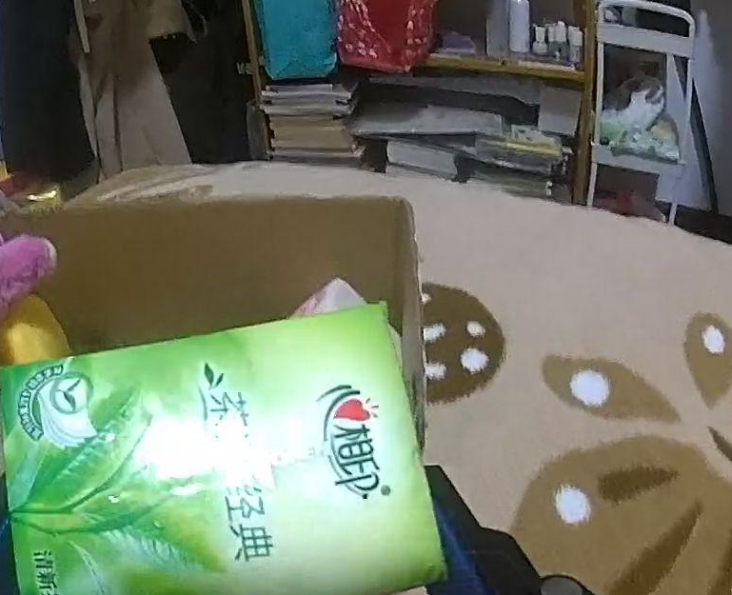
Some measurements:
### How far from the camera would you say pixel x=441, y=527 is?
95 millimetres.

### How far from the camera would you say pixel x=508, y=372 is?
347 millimetres.

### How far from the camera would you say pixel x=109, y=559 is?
80 millimetres.

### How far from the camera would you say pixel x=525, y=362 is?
355 millimetres.

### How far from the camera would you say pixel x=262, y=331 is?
101 millimetres.

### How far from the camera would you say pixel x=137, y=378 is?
94 millimetres.

